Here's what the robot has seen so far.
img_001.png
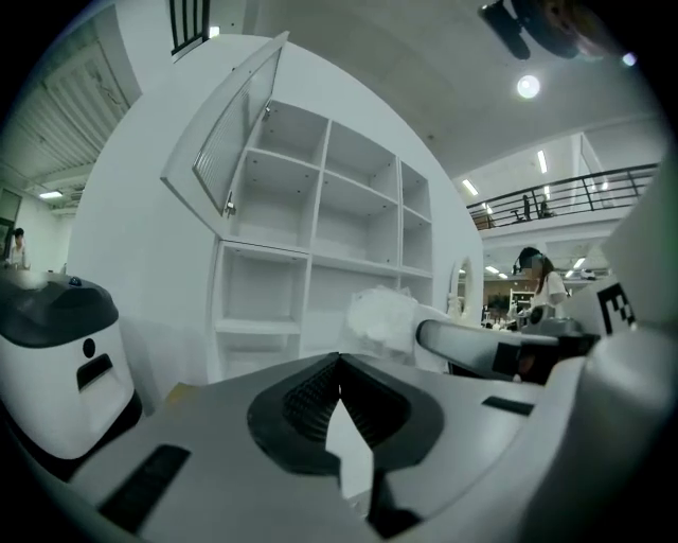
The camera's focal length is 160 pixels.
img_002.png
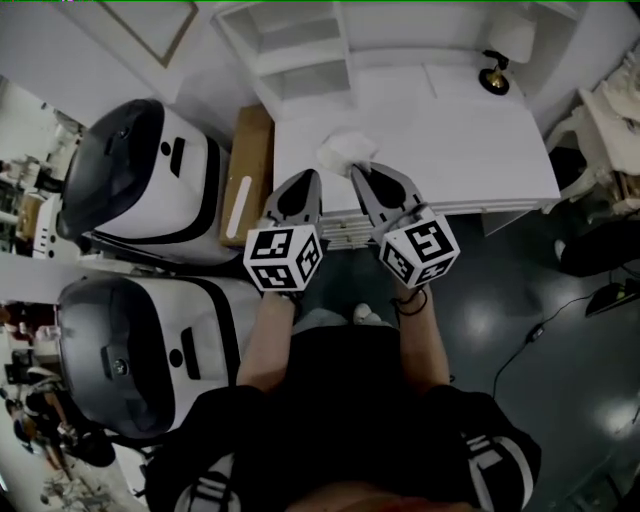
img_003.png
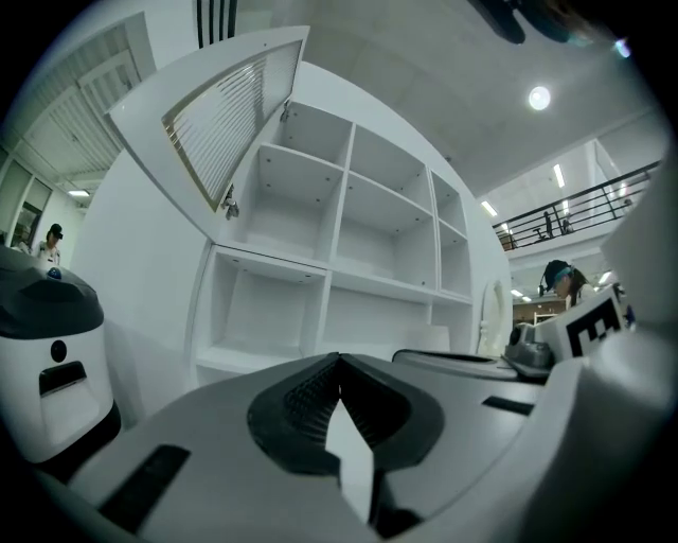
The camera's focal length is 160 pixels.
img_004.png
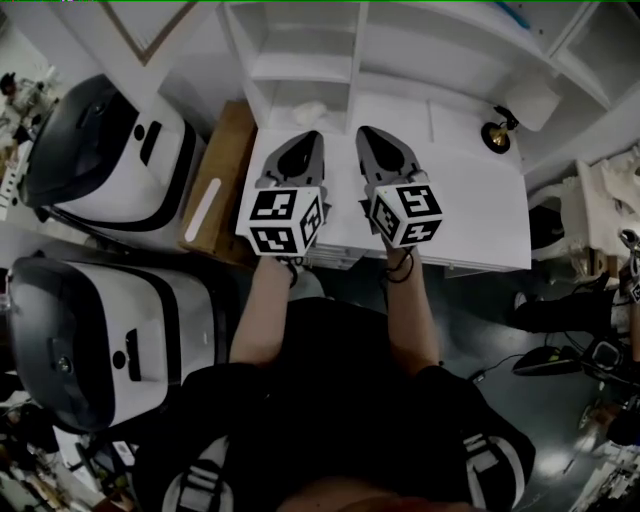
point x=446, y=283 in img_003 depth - 74 centimeters
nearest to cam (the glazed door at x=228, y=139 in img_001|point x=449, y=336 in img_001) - Point x=449, y=336 in img_001
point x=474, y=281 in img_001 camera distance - 153 centimeters
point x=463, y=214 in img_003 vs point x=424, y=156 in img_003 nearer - Point x=463, y=214 in img_003
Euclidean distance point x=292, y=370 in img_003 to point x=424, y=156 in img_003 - 171 centimeters
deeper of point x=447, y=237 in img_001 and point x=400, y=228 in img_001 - Point x=447, y=237 in img_001
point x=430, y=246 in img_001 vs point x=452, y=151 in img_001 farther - Point x=452, y=151 in img_001
